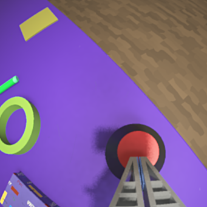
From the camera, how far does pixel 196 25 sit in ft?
4.266

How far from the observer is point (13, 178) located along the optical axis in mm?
210

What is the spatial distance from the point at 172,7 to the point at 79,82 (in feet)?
5.874

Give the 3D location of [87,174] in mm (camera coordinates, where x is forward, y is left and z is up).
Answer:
(222, 26, -109)

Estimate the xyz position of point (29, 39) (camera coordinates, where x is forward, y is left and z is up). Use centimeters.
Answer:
(35.5, 19.7, 17.0)

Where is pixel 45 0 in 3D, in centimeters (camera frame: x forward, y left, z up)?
(42.6, 20.6, 35.5)

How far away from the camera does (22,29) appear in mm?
377

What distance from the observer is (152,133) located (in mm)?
134

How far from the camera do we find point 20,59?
33.4 centimetres

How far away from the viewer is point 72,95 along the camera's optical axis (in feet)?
0.897

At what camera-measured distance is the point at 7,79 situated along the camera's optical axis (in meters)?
0.320

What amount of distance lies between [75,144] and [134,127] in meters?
0.133

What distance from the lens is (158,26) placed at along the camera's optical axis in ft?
4.397

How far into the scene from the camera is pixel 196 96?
1040mm
